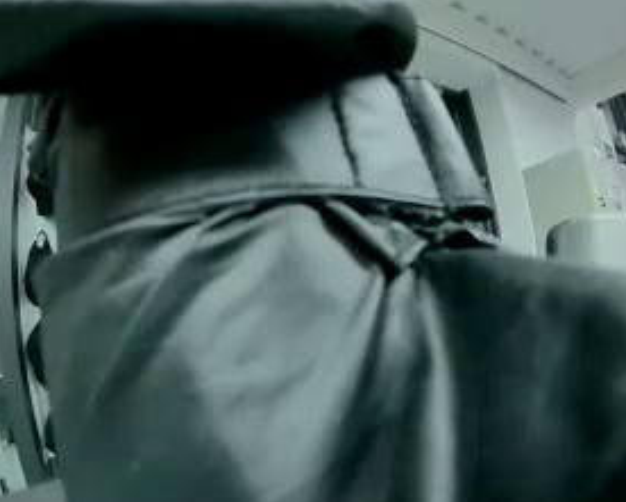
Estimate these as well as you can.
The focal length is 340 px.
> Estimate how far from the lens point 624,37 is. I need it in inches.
73.0 inches, roughly.
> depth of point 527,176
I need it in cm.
Point 527,176 sits about 187.6 centimeters away.
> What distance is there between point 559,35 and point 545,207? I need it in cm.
My estimate is 146.9 centimeters.
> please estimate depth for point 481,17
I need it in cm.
It's 187.6 centimeters away.
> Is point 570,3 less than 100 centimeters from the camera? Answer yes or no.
No
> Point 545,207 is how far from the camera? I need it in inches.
69.7 inches or so.
